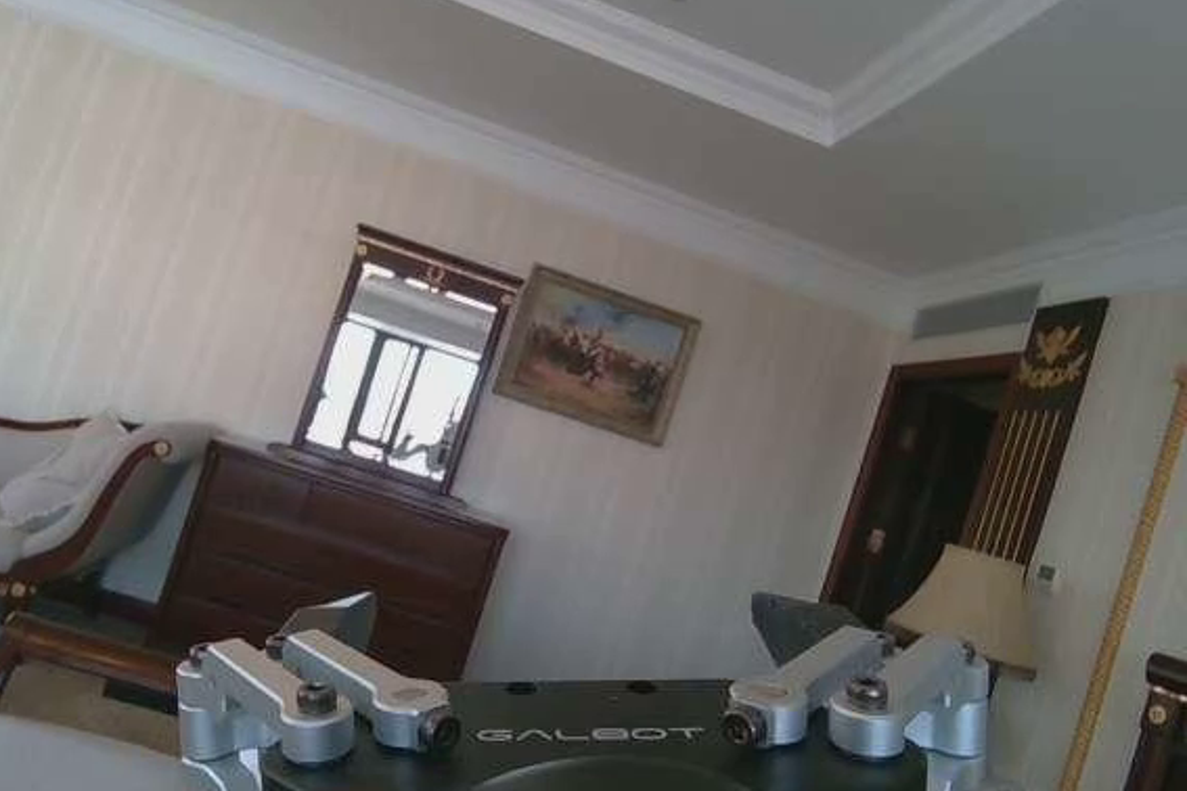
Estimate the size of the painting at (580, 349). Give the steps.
True size ≈ 81.0 cm
Endpoints: (512, 326), (680, 385)
Apparent size = √((680 - 512)² + (385 - 326)²) = 178 px
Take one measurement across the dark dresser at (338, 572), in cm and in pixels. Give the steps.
True size ≈ 115.0 cm
Endpoints: (181, 536), (483, 605)
Apparent size = √((483 - 181)² + (605 - 536)²) = 310 px
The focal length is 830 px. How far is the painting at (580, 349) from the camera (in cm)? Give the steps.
Distance from the camera = focal length · true size / apparent size = 830 · 81.0 / 178 = 377.7 cm
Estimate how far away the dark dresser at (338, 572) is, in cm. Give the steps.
Distance from the camera = focal length · true size / apparent size = 830 · 115.0 / 310 = 307.9 cm
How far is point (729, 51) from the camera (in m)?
2.661
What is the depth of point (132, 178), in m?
3.458
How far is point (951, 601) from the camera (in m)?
2.482
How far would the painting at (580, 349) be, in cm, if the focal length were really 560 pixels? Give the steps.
Distance from the camera = focal length · true size / apparent size = 560 · 81.0 / 178 = 254.8 cm
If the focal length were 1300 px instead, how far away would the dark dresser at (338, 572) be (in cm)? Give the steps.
Distance from the camera = focal length · true size / apparent size = 1300 · 115.0 / 310 = 482.3 cm
